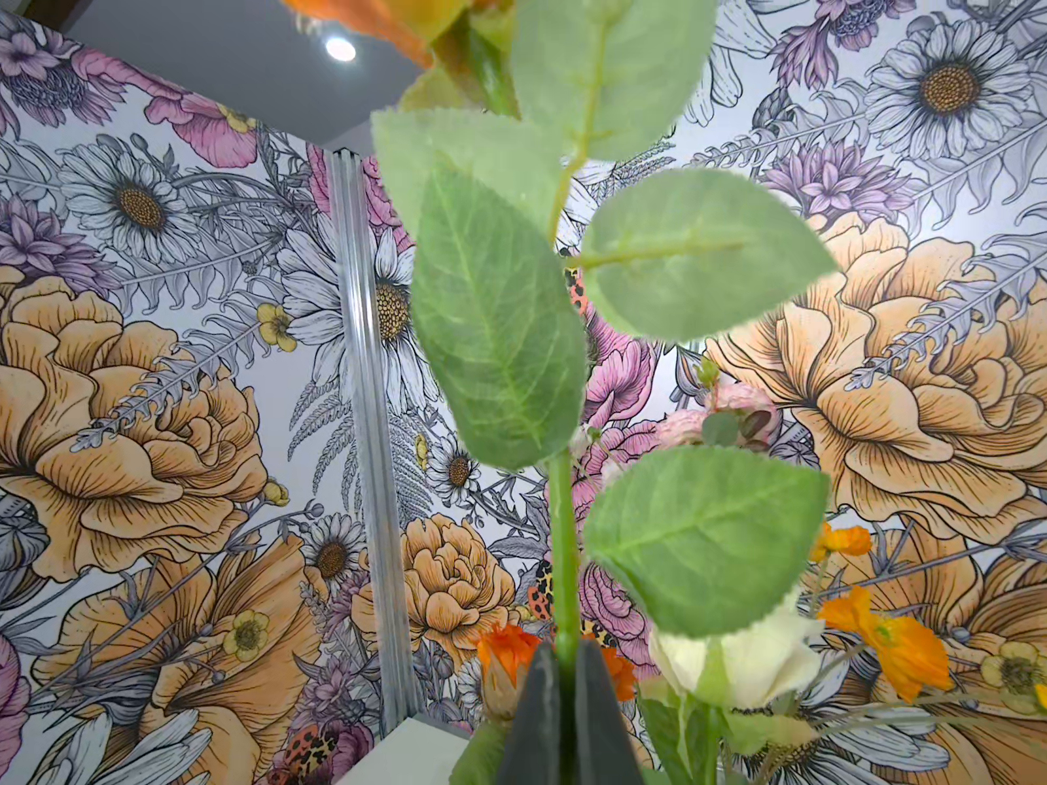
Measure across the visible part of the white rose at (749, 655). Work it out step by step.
Real size ≈ 6.2 cm
Edge pixels: (667, 680), (808, 638)
Apparent size = sqrt((808 - 667)^2 + (680 - 638)^2) = 147 px
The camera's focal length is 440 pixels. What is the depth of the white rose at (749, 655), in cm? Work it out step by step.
Depth = focal length * real size / apparent size = 440 * 6.2 / 147 = 18.6 cm
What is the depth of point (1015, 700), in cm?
43.0
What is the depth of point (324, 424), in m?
0.71
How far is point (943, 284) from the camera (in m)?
0.43
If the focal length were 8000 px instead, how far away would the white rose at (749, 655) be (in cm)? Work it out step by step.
Depth = focal length * real size / apparent size = 8000 * 6.2 / 147 = 337.4 cm
